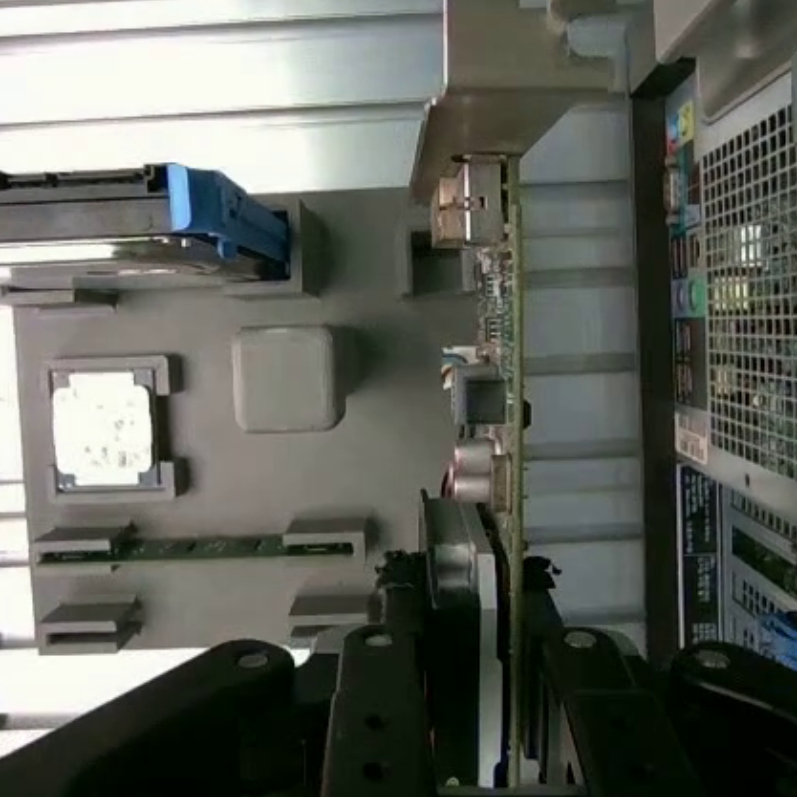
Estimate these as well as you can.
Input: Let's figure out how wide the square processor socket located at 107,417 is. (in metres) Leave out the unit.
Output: 0.048
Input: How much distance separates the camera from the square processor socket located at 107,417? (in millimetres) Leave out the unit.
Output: 331
